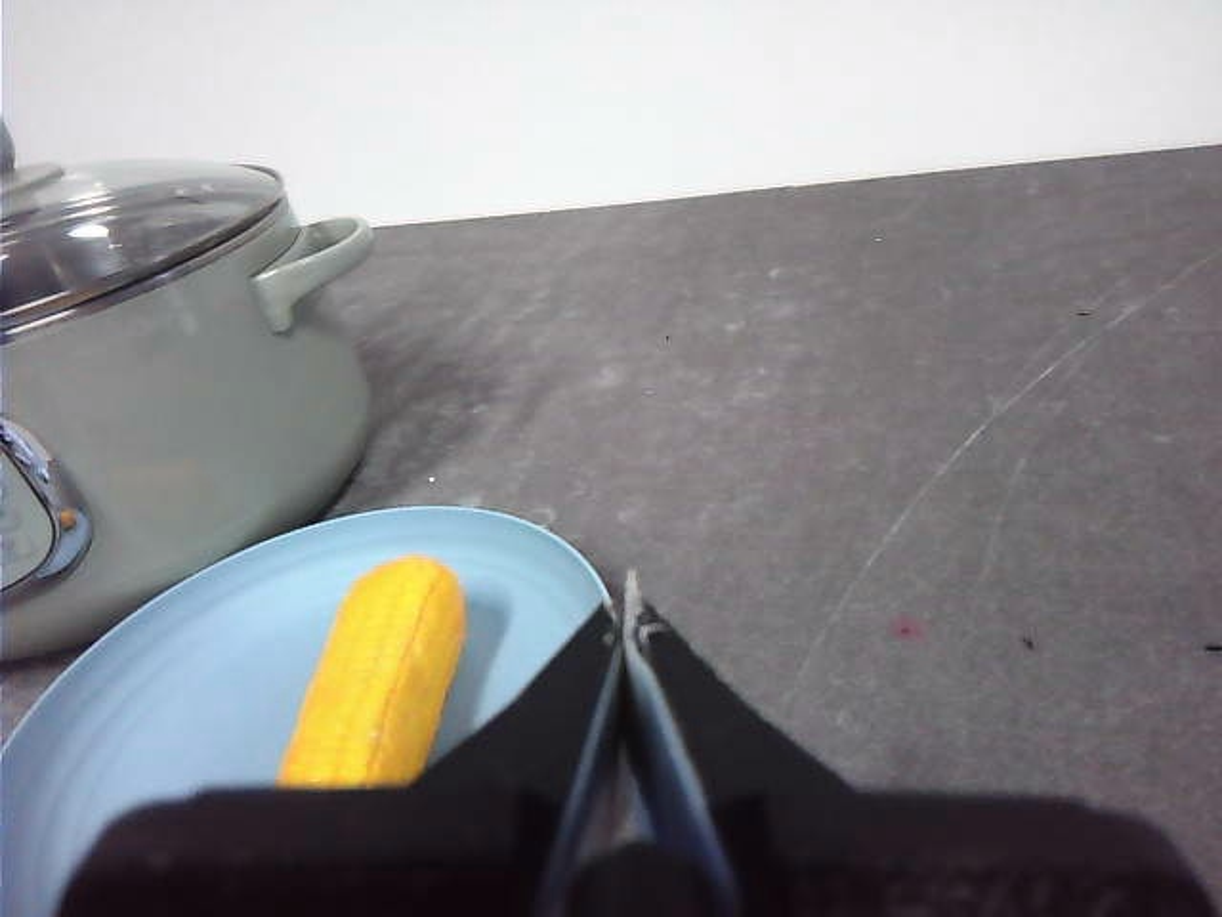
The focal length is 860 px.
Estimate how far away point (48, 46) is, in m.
0.810
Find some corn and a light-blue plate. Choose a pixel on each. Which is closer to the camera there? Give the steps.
Corn: pixel (375, 696), depth ≈ 25.2 cm
Light-blue plate: pixel (180, 702), depth ≈ 31.2 cm
Depths: 25.2 < 31.2
Closer to the camera: corn
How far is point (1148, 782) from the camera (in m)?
0.233
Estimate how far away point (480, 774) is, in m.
0.080
